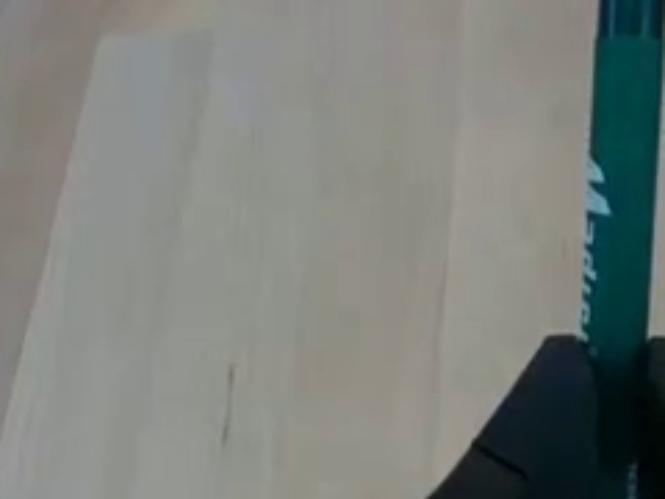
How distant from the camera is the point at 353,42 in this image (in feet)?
1.092

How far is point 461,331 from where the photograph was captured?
27.7 cm

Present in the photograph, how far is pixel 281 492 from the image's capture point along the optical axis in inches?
10.90

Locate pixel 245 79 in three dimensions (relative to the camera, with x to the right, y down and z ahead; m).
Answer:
(-0.030, -0.062, 0.342)

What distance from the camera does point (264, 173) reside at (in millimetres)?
323

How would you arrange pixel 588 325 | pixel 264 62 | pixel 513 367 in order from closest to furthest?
1. pixel 588 325
2. pixel 513 367
3. pixel 264 62

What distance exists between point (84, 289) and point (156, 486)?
0.245 feet

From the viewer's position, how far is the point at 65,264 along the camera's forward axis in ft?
1.095

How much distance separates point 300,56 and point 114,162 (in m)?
0.075

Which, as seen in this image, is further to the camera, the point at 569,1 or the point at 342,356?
the point at 569,1

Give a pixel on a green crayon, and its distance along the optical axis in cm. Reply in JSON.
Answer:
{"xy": [622, 145], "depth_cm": 9.8}

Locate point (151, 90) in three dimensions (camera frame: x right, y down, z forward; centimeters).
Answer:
(-6.4, -5.9, 35.3)

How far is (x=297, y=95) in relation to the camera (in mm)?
332

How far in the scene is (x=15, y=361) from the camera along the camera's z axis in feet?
1.066

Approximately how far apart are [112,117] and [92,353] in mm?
90

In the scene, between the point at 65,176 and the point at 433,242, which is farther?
the point at 65,176

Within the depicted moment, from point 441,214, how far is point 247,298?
68mm

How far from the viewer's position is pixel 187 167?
334mm
